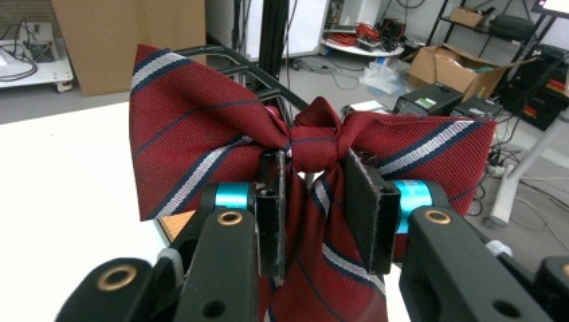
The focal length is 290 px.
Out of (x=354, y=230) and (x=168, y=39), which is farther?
(x=168, y=39)

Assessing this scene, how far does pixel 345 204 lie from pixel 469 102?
1.67m

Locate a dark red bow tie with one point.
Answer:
(312, 144)

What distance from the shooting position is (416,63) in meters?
2.31

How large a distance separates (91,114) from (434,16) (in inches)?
120.17

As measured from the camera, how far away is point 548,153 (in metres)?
1.87

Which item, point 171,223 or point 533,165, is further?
point 533,165

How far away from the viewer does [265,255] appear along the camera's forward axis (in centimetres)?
7.6

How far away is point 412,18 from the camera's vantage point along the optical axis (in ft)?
9.25

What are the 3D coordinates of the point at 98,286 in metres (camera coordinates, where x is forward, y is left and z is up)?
(0.051, 0.033, -0.022)

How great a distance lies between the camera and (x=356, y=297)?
10.0 centimetres

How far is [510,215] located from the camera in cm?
138.3

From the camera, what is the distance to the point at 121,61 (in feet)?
5.42

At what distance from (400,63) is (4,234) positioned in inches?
119.48

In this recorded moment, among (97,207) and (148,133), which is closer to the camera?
(148,133)

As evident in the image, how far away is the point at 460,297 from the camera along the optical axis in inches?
1.90

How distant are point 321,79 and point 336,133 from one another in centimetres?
228.0

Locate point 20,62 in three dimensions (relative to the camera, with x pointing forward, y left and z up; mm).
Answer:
(1657, 1509, 560)
